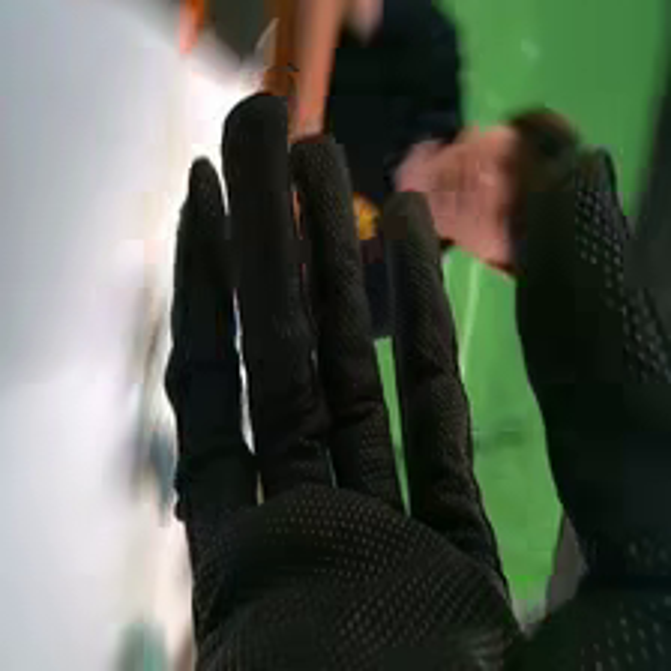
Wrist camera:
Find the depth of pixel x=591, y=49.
about 1.247 m
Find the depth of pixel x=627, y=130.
about 1.247 m
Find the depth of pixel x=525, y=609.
about 1.395 m
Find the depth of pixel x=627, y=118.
about 1.245 m
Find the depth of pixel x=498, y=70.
about 1.288 m
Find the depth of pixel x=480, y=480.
about 1.377 m
